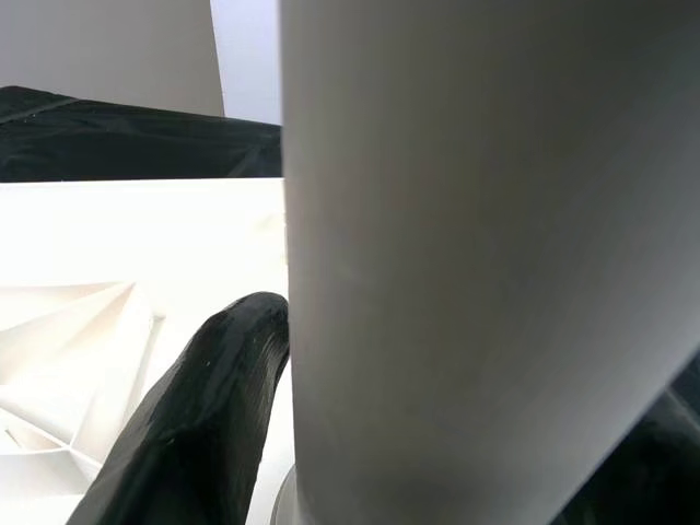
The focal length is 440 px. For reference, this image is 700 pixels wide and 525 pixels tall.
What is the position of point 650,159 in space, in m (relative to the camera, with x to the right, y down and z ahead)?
(0.030, -0.010, 0.043)

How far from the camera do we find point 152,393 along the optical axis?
64mm

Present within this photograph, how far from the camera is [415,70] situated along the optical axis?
42 millimetres

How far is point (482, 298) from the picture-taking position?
0.051m

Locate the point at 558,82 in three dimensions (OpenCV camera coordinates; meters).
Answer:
(0.020, -0.016, 0.041)

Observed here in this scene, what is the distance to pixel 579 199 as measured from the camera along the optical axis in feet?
0.149

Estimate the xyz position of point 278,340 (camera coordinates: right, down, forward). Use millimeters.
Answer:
(-13, 15, 80)

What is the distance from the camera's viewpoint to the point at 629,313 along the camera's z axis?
0.053 metres

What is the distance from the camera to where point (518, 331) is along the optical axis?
0.175 feet

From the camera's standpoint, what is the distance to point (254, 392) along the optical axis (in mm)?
70

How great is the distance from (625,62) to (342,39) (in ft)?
0.086

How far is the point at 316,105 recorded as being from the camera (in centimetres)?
5.0

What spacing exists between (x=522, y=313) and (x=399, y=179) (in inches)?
0.86

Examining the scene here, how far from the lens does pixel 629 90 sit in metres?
0.041

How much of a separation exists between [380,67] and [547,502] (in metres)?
0.065

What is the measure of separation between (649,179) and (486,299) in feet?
0.067
